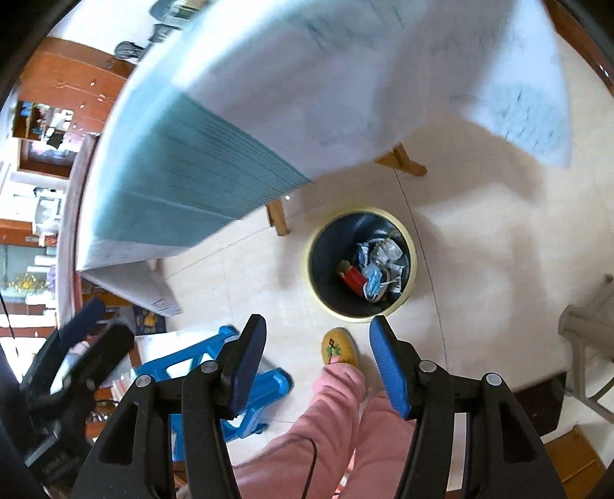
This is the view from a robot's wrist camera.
[request] Please determine whether the red carton at (354, 279) is closer to the camera than the surface at (394, 448). Write 1 for yes and 0 for no.
[reply] 0
[request] Depth of the blue stool at (263, 389) from the viewer?
[reply] Approximately 73.6 cm.
[request] Which would the camera see as farther away: the surface at (226, 365) or the surface at (452, 213)?
[reply] The surface at (452, 213).
